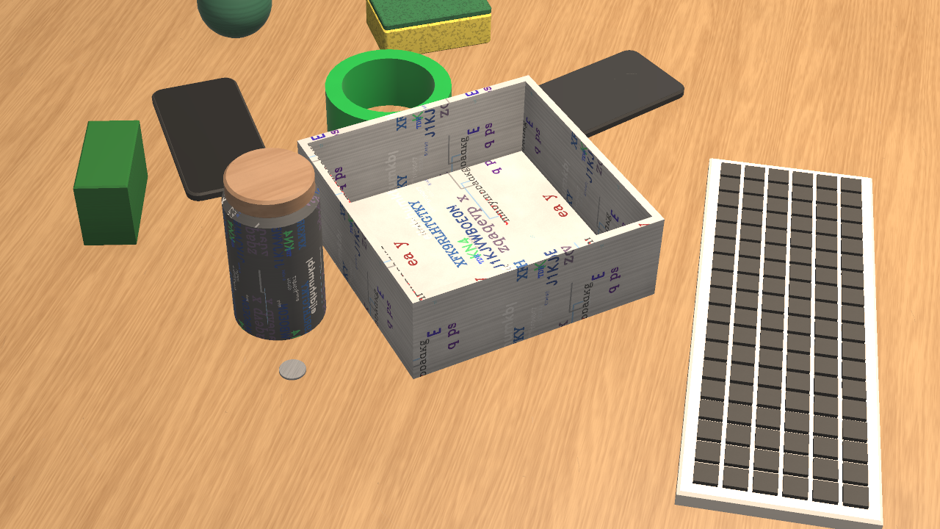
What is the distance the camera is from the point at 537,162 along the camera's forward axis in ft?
4.046

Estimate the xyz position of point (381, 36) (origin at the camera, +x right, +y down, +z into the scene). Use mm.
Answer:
(-78, -202, 1348)

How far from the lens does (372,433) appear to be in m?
1.023

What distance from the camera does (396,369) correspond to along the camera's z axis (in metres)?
1.068

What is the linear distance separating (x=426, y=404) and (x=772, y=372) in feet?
0.785

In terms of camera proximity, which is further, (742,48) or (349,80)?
(742,48)

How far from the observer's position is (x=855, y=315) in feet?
3.591

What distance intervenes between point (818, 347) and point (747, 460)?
124 mm

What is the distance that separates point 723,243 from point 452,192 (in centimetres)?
21.9

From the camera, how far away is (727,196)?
1.193 meters

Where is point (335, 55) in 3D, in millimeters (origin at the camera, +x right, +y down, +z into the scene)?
(-120, -186, 1359)

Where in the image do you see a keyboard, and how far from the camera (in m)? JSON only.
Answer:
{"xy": [784, 350], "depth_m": 1.070}

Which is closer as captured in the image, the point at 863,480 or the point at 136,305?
the point at 863,480

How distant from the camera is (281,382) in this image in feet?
3.466

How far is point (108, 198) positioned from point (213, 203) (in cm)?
9.7

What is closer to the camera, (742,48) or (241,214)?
(241,214)

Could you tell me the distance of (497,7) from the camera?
1.424 meters

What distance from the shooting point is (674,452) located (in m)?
1.015
